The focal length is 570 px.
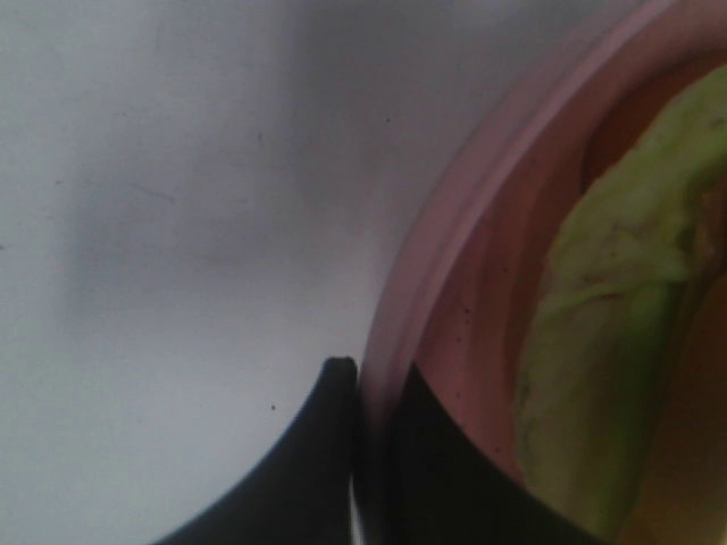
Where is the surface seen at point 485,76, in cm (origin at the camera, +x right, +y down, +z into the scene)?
(3.9, -5.6, 18.3)

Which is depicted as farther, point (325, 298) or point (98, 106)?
point (325, 298)

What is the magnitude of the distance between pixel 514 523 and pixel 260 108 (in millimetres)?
129

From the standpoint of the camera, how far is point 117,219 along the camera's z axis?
15.6 cm

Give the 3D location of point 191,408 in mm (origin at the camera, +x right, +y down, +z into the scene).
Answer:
(-55, 51, 183)

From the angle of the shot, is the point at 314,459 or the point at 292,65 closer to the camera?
the point at 314,459

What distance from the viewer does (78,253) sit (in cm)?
15.6

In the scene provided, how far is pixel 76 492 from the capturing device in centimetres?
17.9

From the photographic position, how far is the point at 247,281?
0.176 metres

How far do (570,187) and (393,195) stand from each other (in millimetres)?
75

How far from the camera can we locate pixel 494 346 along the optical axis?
123mm

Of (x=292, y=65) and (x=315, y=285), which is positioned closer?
(x=292, y=65)

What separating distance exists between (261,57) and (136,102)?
3.5 cm

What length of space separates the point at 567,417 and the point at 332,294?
3.61 inches

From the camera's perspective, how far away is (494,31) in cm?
17.9

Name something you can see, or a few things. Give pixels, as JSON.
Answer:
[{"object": "plate", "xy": [477, 193]}, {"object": "sandwich", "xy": [602, 342]}]

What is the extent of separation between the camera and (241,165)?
16.3 cm

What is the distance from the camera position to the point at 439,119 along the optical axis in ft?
0.596
